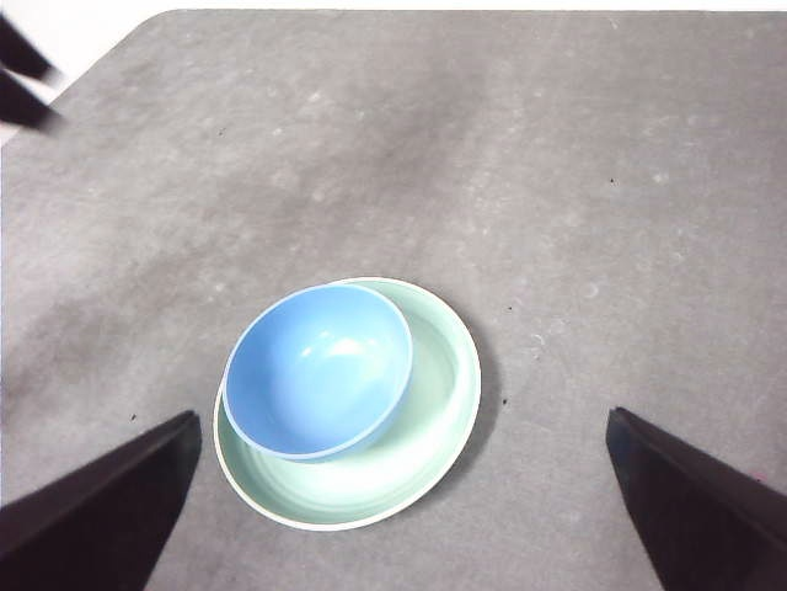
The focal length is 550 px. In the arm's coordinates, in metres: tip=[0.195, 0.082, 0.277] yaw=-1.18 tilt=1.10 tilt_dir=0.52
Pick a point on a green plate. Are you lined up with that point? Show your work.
Green plate: pixel (351, 491)
Spot straight below the gripper: below the image
Gap right in the image ≈ -0.101 m
Gap up in the image ≈ 0.090 m
Image right, in the arm's axes = (cos(yaw), sin(yaw)) = (cos(-1.18), sin(-1.18)) = (0.381, -0.925)
Image up, in the arm's axes = (-sin(yaw), cos(yaw)) = (0.925, 0.381)
Move = gap right × image right + gap up × image up = -0.101 × (0.381, -0.925) + 0.090 × (0.925, 0.381) = (0.045, 0.128) m
New position = tip + move = (0.195, 0.082) + (0.045, 0.128) = (0.240, 0.210) m
Distance to move = √(0.045² + 0.128²) = 0.136 m
Lined up (within 0.02 m)? 0.136 ≥ 0.02, so no
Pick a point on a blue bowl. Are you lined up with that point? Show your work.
Blue bowl: pixel (317, 369)
Spot straight below the gripper: below the image
Gap right in the image ≈ -0.131 m
Gap up in the image ≈ 0.185 m
Image right, in the arm's axes = (cos(yaw), sin(yaw)) = (cos(-1.18), sin(-1.18)) = (0.381, -0.925)
Image up, in the arm's axes = (-sin(yaw), cos(yaw)) = (0.925, 0.381)
Move = gap right × image right + gap up × image up = -0.131 × (0.381, -0.925) + 0.185 × (0.925, 0.381) = (0.121, 0.192) m
New position = tip + move = (0.195, 0.082) + (0.121, 0.192) = (0.316, 0.274) m
Distance to move = √(0.121² + 0.192²) = 0.227 m
Lined up (within 0.02 m)? 0.227 ≥ 0.02, so no
